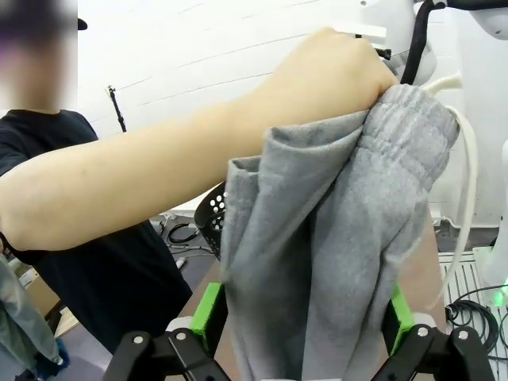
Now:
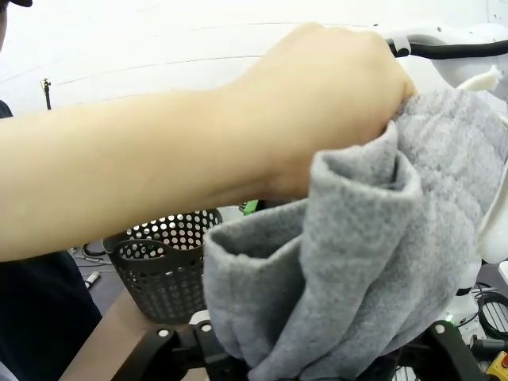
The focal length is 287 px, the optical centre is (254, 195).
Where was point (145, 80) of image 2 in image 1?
[207, 72]
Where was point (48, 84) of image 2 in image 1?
[112, 90]
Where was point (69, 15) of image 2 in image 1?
[118, 24]
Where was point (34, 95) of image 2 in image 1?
[100, 102]
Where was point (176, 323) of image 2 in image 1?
hidden
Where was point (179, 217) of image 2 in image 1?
hidden
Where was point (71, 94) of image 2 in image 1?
[136, 95]
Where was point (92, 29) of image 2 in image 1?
[145, 33]
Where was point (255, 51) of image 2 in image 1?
[307, 29]
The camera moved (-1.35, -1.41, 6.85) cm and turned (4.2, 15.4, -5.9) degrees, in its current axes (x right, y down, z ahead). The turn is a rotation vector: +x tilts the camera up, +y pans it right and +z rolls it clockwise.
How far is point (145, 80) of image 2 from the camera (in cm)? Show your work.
In image 1: (207, 72)
Lens distortion: too large to triangulate
Estimated depth ≈ 169.5 cm
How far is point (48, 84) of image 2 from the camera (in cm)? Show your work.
In image 1: (112, 90)
Lens distortion: too large to triangulate
Estimated depth ≈ 135.4 cm
